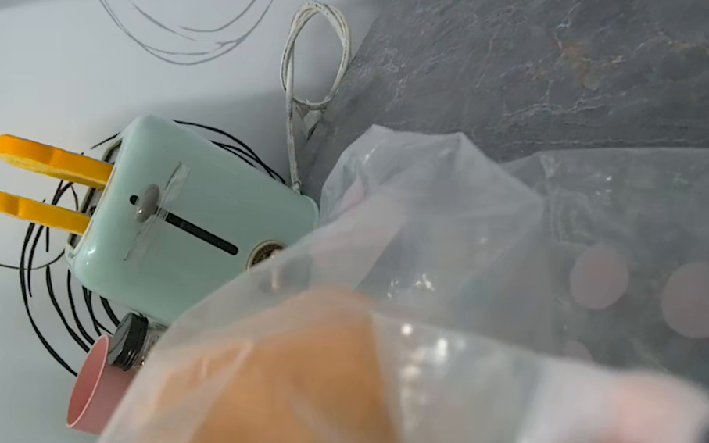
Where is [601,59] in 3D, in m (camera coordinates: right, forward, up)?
(0.125, 0.299, 0.075)

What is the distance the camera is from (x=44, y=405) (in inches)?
21.55

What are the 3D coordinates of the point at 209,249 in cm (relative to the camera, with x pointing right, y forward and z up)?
(-10.1, 35.0, -1.9)

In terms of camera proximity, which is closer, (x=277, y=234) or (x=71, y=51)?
(x=277, y=234)

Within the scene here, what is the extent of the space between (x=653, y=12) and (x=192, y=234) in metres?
0.278

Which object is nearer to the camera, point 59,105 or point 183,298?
point 183,298

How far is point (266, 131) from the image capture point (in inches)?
22.97

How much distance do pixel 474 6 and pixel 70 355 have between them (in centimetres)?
51.1

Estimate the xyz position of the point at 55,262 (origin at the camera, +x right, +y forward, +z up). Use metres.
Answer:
(-0.316, 0.520, -0.040)

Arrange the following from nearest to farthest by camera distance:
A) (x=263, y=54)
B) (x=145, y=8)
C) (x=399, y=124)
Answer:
(x=399, y=124)
(x=145, y=8)
(x=263, y=54)

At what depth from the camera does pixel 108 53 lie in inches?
19.98

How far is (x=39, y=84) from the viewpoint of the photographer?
1.592 feet

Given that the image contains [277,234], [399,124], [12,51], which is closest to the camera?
[277,234]

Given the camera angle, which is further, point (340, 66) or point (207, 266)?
point (340, 66)

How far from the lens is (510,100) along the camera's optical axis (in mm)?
337

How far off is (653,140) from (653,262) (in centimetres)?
5.8

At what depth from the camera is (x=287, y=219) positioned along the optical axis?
0.383m

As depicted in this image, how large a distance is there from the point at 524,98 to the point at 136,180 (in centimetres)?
24.1

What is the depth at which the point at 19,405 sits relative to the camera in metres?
0.535

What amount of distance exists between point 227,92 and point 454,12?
245mm

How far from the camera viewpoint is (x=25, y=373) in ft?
1.740

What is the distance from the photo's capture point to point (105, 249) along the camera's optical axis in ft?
1.069
